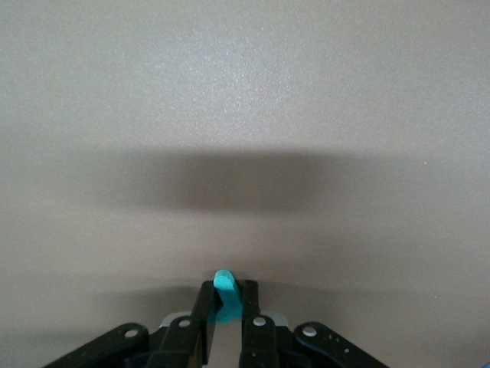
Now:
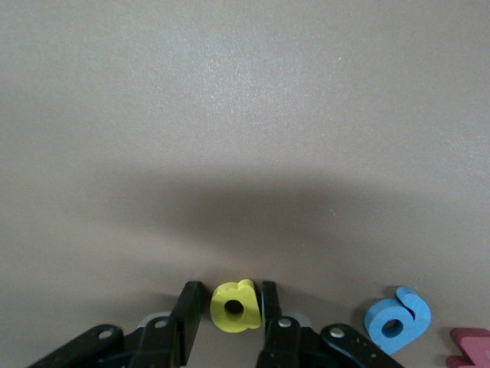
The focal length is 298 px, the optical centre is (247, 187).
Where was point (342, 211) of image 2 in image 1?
[442, 293]
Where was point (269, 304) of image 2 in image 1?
on the gripper
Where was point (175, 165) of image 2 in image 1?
[285, 282]
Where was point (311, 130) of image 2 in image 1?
[405, 230]
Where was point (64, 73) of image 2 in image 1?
[170, 222]
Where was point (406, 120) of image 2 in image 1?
out of view
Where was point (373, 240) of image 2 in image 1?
[474, 313]
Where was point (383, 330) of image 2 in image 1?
out of view
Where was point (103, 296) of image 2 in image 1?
out of view
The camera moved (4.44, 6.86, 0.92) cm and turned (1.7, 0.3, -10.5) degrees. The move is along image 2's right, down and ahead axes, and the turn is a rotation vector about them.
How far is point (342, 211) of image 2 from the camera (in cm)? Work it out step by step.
In image 1: (442, 293)
Lens distortion: small
With the camera's turn undone = (442, 293) rotated by (-1.7, -0.3, 10.5) degrees = (419, 337)
Shift in y = 337 − 211 = 126 px
Pixels from centre = 337 − 187 = 150 px
Depth = (focal length × move down − pixels from centre × move ahead) ÷ shift = (298 × 6.86 − 150 × 0.92) ÷ 126 = (2044.28 − 138) ÷ 126 = 1906.28 ÷ 126 = 15.1 cm
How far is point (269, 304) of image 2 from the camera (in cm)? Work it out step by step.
In image 1: it moves with the camera, so can't triangulate
Depth ≈ 13.5 cm
